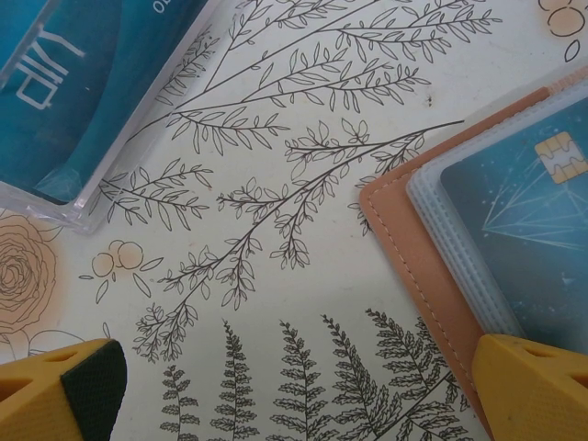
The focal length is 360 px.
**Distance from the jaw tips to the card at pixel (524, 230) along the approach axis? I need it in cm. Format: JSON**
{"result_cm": 1.2}

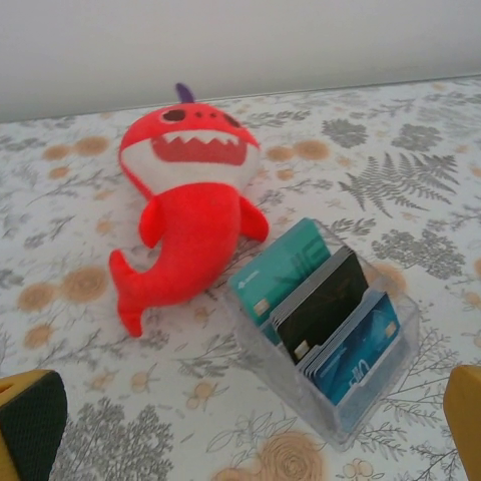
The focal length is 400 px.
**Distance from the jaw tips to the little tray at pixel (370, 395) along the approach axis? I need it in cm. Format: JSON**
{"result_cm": 12.7}

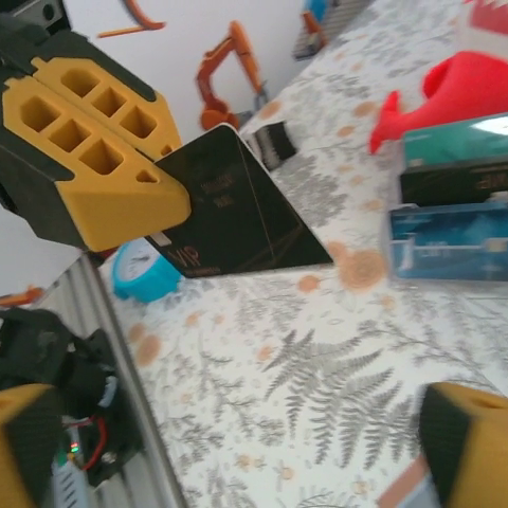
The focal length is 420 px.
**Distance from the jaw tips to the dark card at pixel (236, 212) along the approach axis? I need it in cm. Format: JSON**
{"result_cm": 5.6}

